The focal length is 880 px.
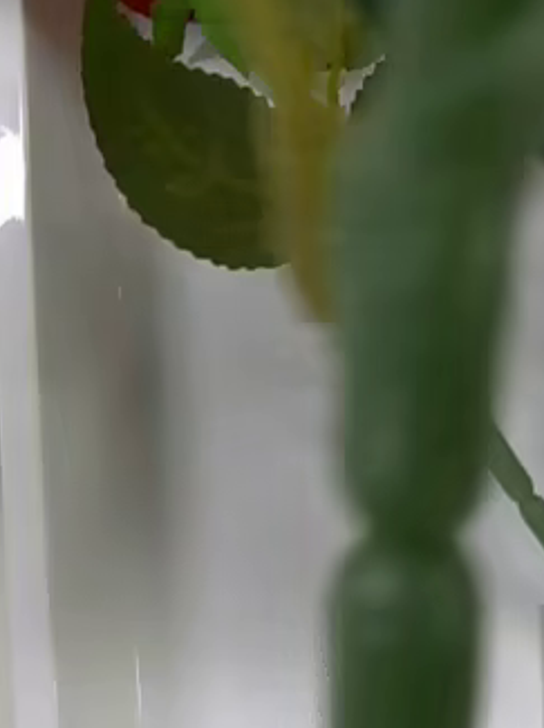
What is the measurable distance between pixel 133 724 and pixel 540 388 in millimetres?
130

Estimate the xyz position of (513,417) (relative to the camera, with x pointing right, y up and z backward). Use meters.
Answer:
(0.053, -0.012, -0.191)

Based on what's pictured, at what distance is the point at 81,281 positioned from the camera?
217 mm

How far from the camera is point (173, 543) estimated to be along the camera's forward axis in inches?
8.73

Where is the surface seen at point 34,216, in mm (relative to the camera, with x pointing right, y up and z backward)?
(-54, 33, -209)

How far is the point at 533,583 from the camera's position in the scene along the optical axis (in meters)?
0.18

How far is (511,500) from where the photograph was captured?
187mm

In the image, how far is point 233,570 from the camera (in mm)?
214

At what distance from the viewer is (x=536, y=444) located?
188 millimetres

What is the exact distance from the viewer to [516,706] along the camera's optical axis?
17.8 cm

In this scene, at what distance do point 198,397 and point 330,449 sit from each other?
0.04 metres

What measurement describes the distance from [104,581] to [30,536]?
24 mm

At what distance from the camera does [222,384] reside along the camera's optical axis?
0.22 metres

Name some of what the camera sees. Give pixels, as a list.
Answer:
- rose stem (413, 487)

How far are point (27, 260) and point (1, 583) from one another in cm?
9.7
